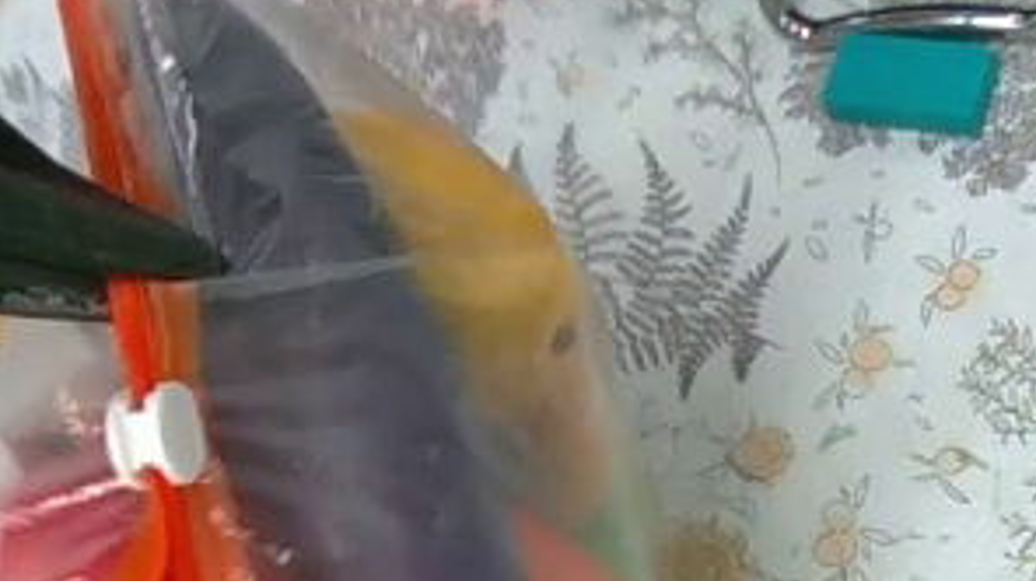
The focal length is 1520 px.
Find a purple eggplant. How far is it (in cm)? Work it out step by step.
Position in the image: (372, 509)
Edges: (248, 533), (480, 455)
Span in pixels = sqrt((480 - 248)^2 + (533 - 455)^2) = 245 px
True span ≈ 4.1 cm
Distance = focal length * true span / span in pixels = 1520 * 4.1 / 245 = 25.4 cm
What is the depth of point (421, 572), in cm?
24.2
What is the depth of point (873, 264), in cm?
47.1
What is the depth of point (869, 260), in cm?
47.1
